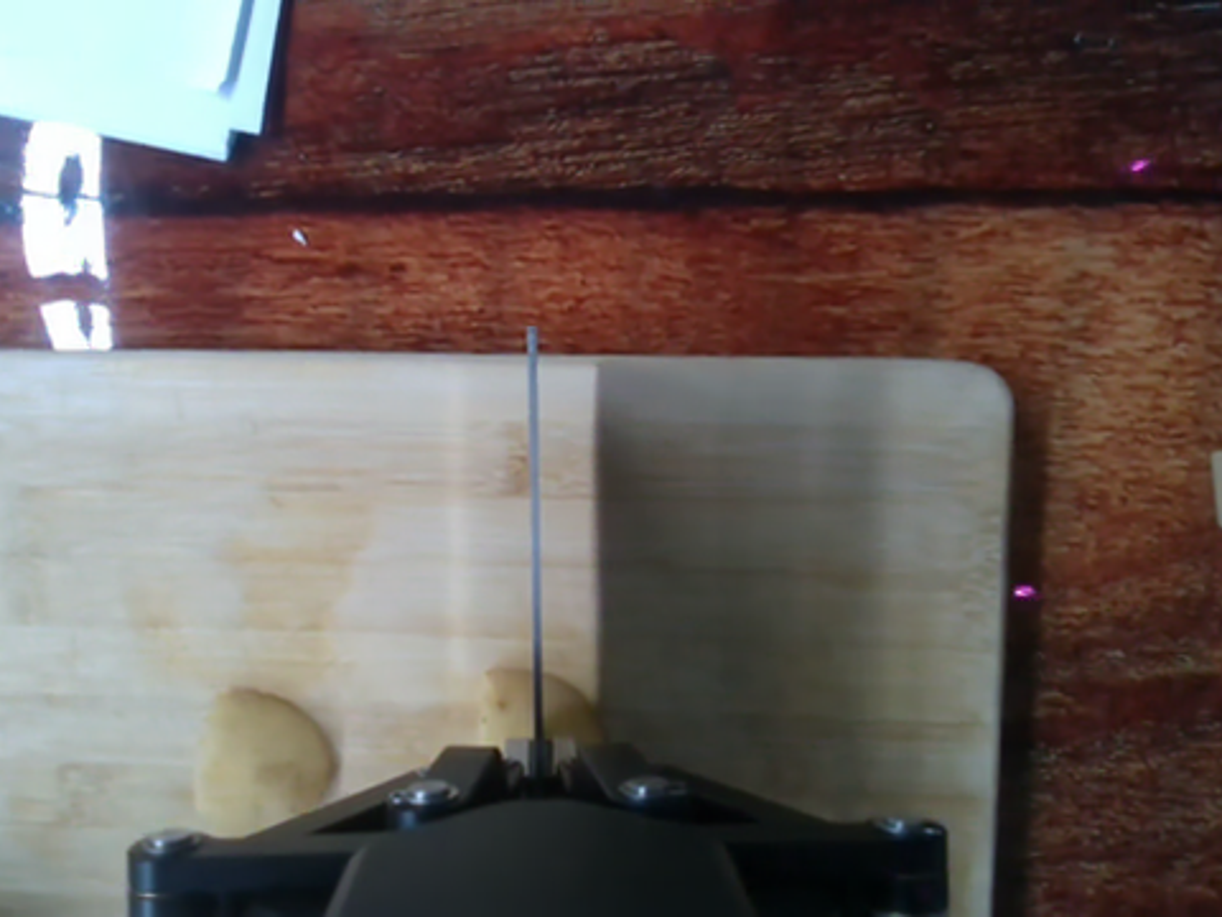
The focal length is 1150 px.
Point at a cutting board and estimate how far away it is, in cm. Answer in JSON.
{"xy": [141, 531], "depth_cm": 32.6}
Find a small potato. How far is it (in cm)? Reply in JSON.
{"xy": [266, 765], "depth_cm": 31.7}
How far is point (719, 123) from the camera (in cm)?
32.2
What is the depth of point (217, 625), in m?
0.327
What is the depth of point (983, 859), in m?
0.315
